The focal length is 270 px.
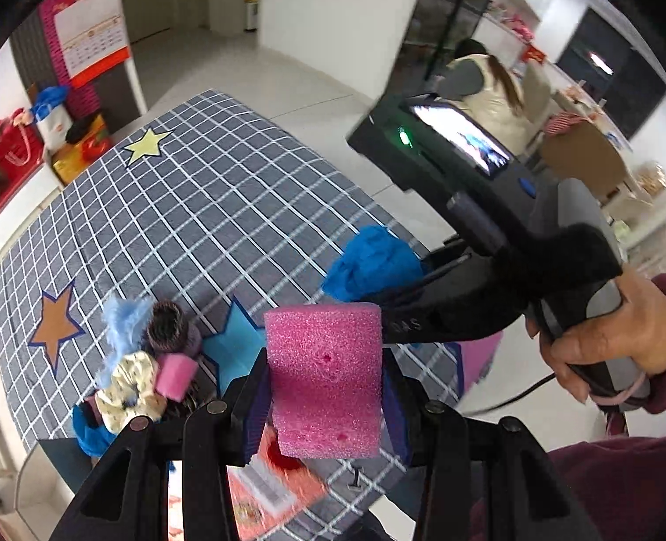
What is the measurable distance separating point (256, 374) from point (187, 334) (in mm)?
217

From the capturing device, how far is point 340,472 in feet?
0.80

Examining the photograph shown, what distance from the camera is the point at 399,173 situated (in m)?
0.11

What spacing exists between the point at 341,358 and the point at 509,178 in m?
0.10

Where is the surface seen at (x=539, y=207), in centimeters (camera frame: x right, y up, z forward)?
(7.6, 2.5, 7.7)

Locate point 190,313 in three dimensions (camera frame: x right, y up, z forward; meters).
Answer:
(-0.185, -0.054, 0.313)

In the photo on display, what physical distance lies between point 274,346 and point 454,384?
313 millimetres

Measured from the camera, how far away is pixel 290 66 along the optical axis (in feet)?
6.73

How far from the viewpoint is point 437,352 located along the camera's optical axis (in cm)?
34.4

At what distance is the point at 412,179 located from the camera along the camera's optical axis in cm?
10.7

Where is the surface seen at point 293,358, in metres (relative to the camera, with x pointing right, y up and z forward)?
(-0.017, -0.037, 0.110)

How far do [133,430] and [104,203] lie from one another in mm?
525

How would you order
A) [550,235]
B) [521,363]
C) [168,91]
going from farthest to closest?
1. [168,91]
2. [521,363]
3. [550,235]

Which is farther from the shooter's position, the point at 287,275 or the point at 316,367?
the point at 287,275

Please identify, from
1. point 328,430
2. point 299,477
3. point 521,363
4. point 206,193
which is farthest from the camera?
point 521,363

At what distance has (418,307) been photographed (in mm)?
117

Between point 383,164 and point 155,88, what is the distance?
2921 mm

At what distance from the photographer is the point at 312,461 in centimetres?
24.8

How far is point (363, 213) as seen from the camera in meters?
0.45

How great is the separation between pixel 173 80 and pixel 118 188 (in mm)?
2539

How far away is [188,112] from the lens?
0.56 m

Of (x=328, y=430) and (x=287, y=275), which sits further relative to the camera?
(x=287, y=275)
